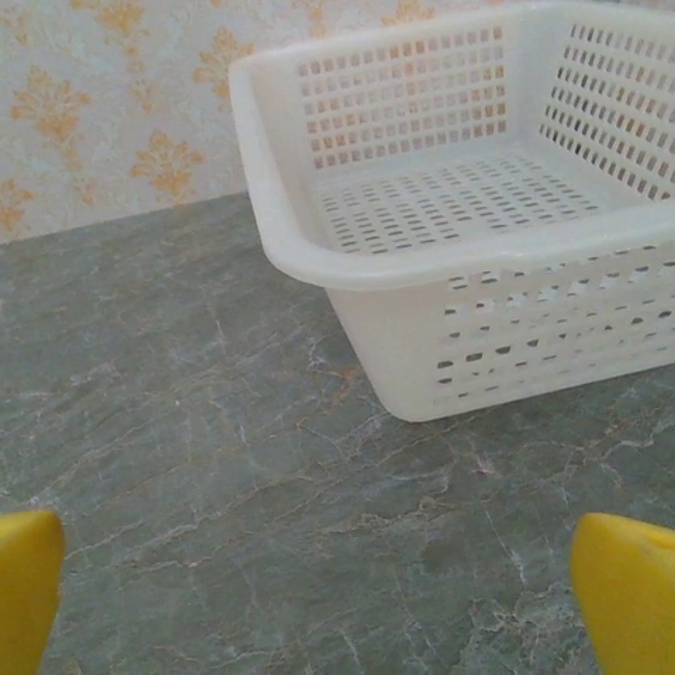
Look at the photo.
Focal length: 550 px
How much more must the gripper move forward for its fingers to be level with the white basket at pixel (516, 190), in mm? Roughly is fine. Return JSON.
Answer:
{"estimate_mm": 326}
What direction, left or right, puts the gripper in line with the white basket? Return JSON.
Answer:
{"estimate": "right"}
